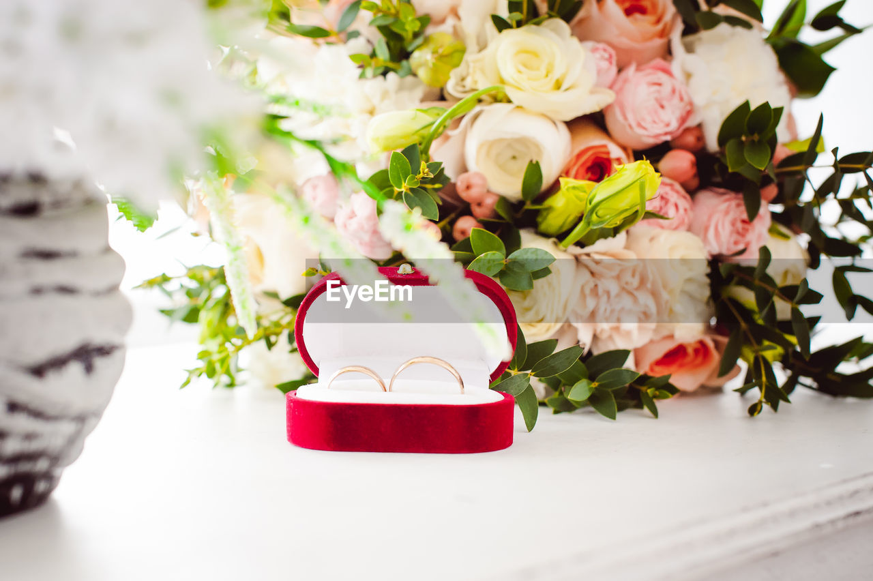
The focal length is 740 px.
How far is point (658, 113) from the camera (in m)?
0.243
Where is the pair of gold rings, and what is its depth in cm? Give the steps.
Position in the image: (397, 372)
Edges: (327, 380), (455, 369)
Size in the image = sqrt((455 - 327)**2 + (380 - 369)**2) = 128 px
True size ~ 3.8 cm
Depth = focal length * true size / size in the image = 740 * 3.8 / 128 = 22.0 cm
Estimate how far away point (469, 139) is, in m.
0.236
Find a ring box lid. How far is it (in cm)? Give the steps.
Position in the image: (404, 338)
Edges: (294, 328), (516, 333)
Size in the image = sqrt((516 - 294)**2 + (333 - 328)**2) = 222 px
True size ~ 6.9 cm
Depth = focal length * true size / size in the image = 740 * 6.9 / 222 = 23.0 cm
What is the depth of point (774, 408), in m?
0.236
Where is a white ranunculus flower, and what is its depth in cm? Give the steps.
Position in the image: (536, 71)
Edges: (464, 58), (614, 93)
Size in the image = sqrt((614 - 464)**2 + (93 - 58)**2) = 154 px
True size ~ 4.9 cm
Depth = focal length * true size / size in the image = 740 * 4.9 / 154 = 23.5 cm
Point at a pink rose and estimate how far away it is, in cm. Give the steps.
Position in the image: (685, 361)
Edges: (633, 356), (738, 368)
Size in the image = sqrt((738 - 633)**2 + (368 - 356)**2) = 106 px
True size ~ 3.6 cm
Depth = focal length * true size / size in the image = 740 * 3.6 / 106 = 25.1 cm
